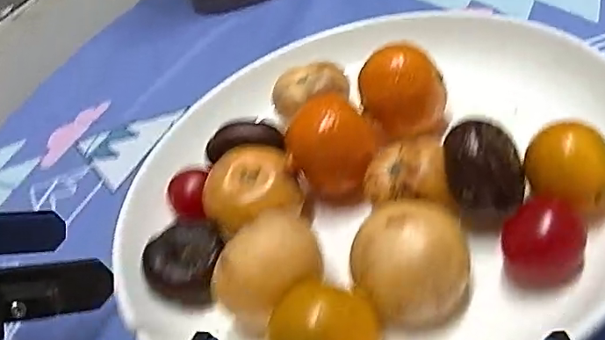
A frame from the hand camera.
Would you mind estimating how wide the dark chestnut at 482,155 is, in inches?
=> 1.2 in
will need to grip the red tomato at 545,235, how wide is it
(Unit: inches)
=> 1.2 in
Measure the dark chestnut at 482,155 to the plate at 526,76, straight line. (Unit: inches)
=> 4.1 in
